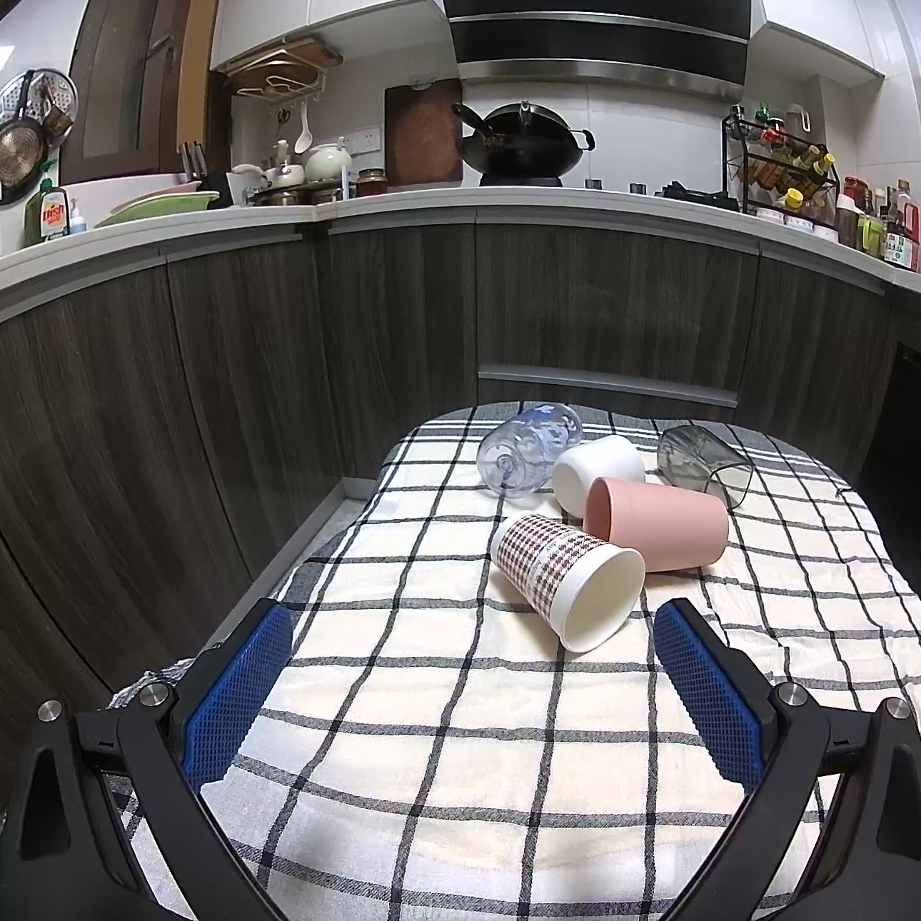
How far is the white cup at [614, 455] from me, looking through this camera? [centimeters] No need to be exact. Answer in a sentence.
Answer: The camera is separated from the white cup at [614, 455] by 37 cm.
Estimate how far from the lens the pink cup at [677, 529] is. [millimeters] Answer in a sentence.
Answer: The distance between the lens and the pink cup at [677, 529] is 294 mm.
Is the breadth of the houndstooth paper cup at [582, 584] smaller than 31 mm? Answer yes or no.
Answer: no
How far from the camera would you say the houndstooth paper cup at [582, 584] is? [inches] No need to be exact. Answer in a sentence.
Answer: The range from the camera to the houndstooth paper cup at [582, 584] is 9 in.
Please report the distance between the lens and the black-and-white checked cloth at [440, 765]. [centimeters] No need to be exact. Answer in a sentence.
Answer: From the lens, the black-and-white checked cloth at [440, 765] is about 20 cm away.
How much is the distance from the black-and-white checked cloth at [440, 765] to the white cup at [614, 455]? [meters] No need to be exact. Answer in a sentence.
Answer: As the crow flies, the black-and-white checked cloth at [440, 765] to the white cup at [614, 455] is 0.28 m.
